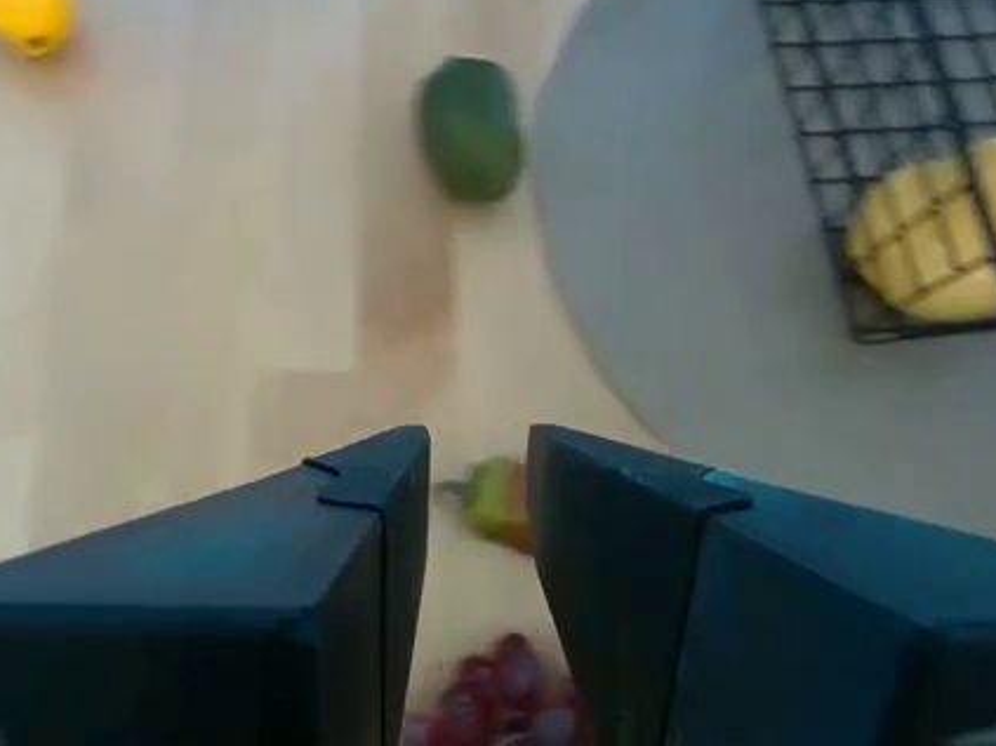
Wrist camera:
<question>Pick the nearer of the basket seen at [957, 36] and the green fruit seen at [469, 118].</question>
<answer>green fruit</answer>
<question>What does the green fruit seen at [469, 118] measure lengthwise (cm)? Digits only.</question>
<answer>6.8</answer>
<question>I'm about to grab the green fruit seen at [469, 118]. How wide is it (cm)? Digits only.</question>
<answer>4.8</answer>
